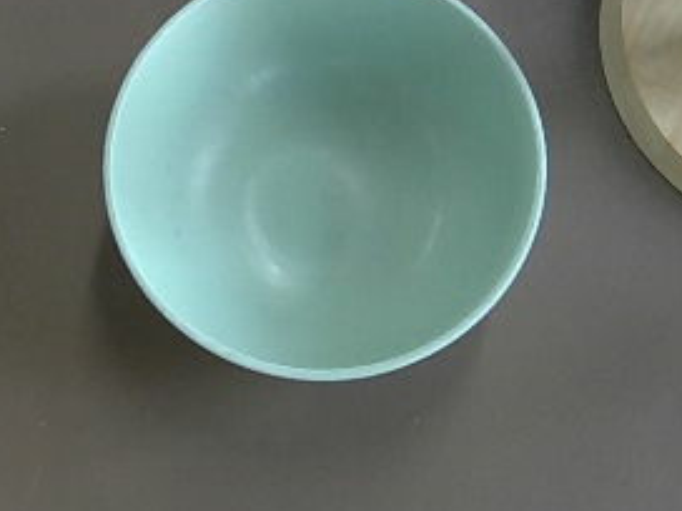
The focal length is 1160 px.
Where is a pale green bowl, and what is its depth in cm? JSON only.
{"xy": [324, 144], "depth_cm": 40.3}
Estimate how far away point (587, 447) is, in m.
0.380
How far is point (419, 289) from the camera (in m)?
0.375
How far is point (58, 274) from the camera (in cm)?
41.1
